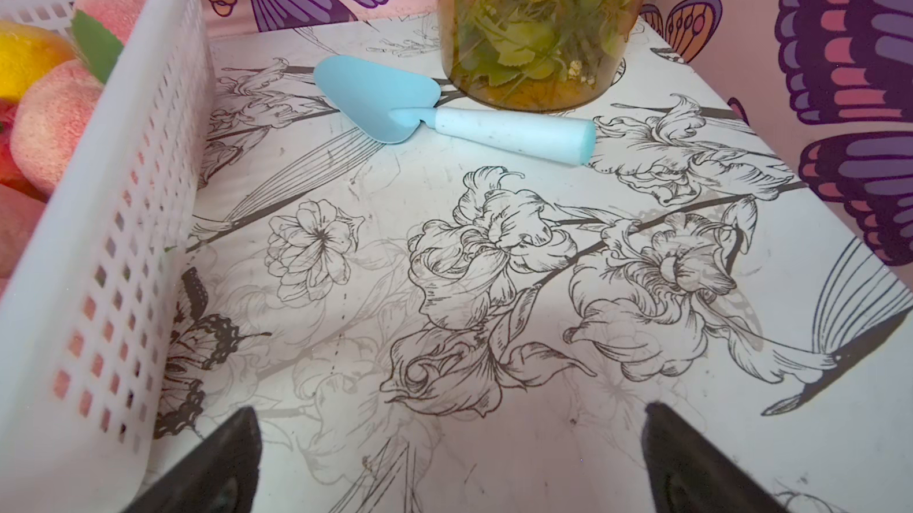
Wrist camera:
> Which way, and how far, should the hand shift sideways to be centered on the white basket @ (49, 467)? Give it in inches.
3.9 inches to the left
> Find how much the white basket is above or below the end effector axis, per the wrist camera. Give it in inches.
0.4 inches down
